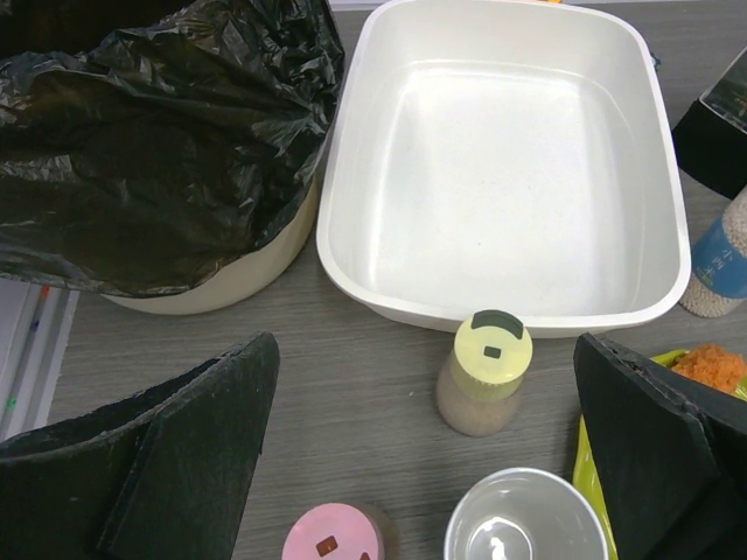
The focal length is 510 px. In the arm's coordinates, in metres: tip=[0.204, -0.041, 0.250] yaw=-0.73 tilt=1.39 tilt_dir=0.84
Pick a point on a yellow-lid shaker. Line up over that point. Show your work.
Yellow-lid shaker: at (484, 373)
Spot straight below the gripper: (424, 475)
Gap right in the picture ~ 0.033 m
Gap up in the picture ~ 0.040 m
Picture right, in the arm's axes = (cos(yaw), sin(yaw)) = (cos(-0.73), sin(-0.73)) = (0.745, -0.667)
Picture up, in the arm's axes = (-sin(yaw), cos(yaw)) = (0.667, 0.745)
Move = gap right * picture right + gap up * picture up = 0.033 * (0.745, -0.667) + 0.040 * (0.667, 0.745) = (0.051, 0.008) m
Goal = tip + move = (0.204, -0.041) + (0.051, 0.008) = (0.255, -0.033) m
Distance to move = sqrt(0.051**2 + 0.008**2) = 0.052 m
Lined up before the move (within 0.02 m)? 0.052 >= 0.02, so no
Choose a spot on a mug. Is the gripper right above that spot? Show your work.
Mug: at (523, 518)
Spot straight below the gripper: (424, 475)
Gap right in the picture ~ 0.064 m
Gap up in the picture ~ -0.030 m
Picture right, in the arm's axes = (cos(yaw), sin(yaw)) = (cos(-0.73), sin(-0.73)) = (0.745, -0.667)
Picture up, in the arm's axes = (-sin(yaw), cos(yaw)) = (0.667, 0.745)
Move = gap right * picture right + gap up * picture up = 0.064 * (0.745, -0.667) + (-0.030) * (0.667, 0.745) = (0.028, -0.065) m
Goal = tip + move = (0.204, -0.041) + (0.028, -0.065) = (0.232, -0.106) m
Distance to move = sqrt(0.028**2 + (-0.065)**2) = 0.071 m
Lined up (within 0.02 m)? 0.071 >= 0.02, so no
